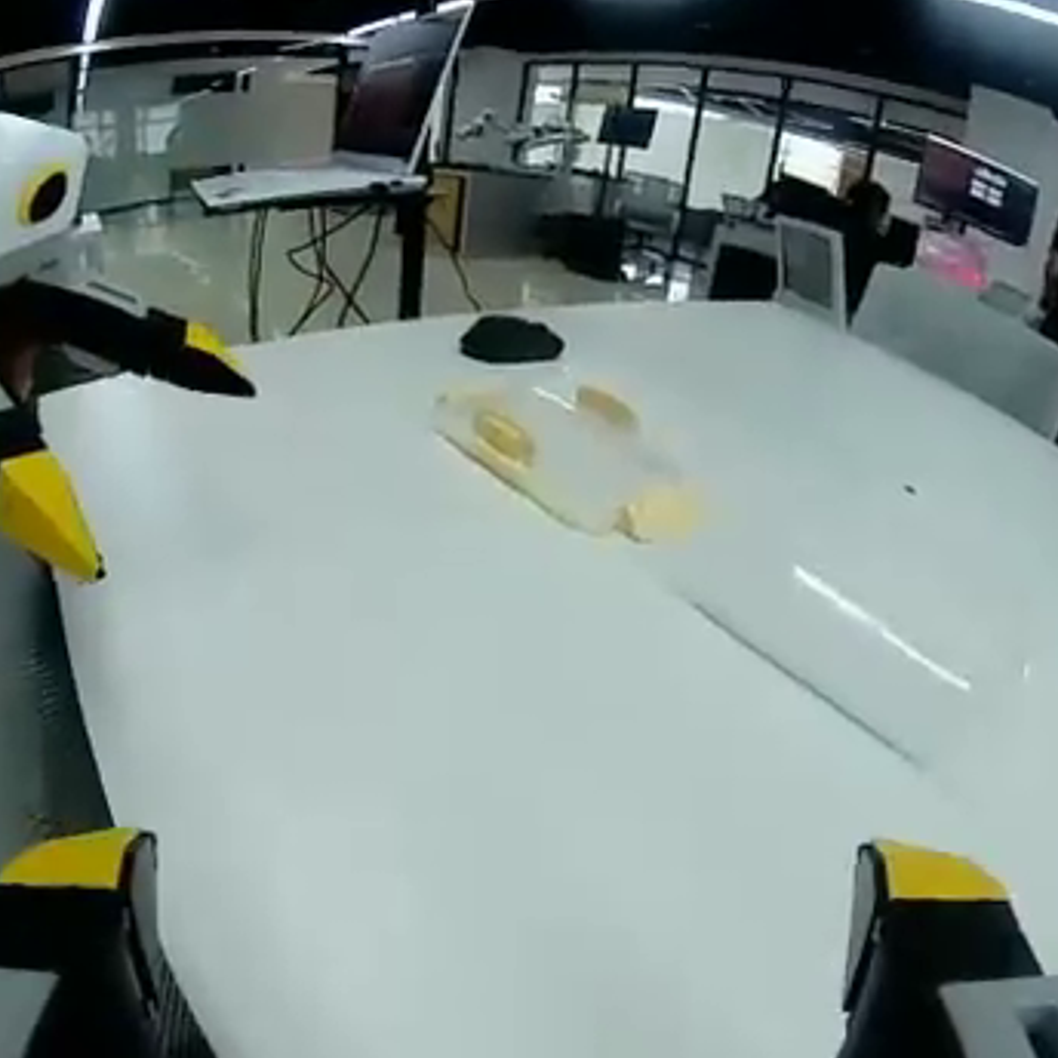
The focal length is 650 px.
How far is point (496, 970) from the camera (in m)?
0.166
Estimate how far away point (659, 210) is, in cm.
455.3
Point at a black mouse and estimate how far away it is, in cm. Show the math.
Position in the image: (499, 336)
Opposite edges: (464, 333), (561, 349)
Size in the image = sqrt((561 - 464)**2 + (349 - 333)**2) = 98 px
Physical size ~ 9.5 cm
Depth = focal length * physical size / size in the image = 650 * 9.5 / 98 = 63.0 cm
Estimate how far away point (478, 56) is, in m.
4.701
